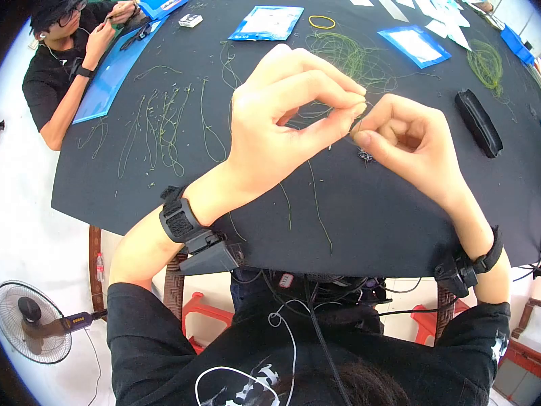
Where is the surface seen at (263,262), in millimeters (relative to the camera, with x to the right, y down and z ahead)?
(-8, 64, 218)

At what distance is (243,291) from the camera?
1.506ft

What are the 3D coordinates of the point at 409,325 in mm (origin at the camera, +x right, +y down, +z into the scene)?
(723, 656, 771)

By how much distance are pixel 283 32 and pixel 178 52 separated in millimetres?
202

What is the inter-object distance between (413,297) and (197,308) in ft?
3.68

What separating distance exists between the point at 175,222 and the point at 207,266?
55mm

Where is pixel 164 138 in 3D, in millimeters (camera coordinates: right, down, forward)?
(-154, -92, 260)

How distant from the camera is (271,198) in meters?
0.22

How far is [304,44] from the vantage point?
0.24 metres

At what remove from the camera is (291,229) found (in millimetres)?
216

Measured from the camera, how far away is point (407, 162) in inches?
4.99

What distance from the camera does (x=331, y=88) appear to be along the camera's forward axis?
0.10 m

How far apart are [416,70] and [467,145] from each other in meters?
0.14

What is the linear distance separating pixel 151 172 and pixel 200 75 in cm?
16.5

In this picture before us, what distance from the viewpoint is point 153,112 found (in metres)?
0.27

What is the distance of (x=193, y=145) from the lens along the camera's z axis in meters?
0.25

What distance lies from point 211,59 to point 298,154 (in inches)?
10.52

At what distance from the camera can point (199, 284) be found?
1.15m
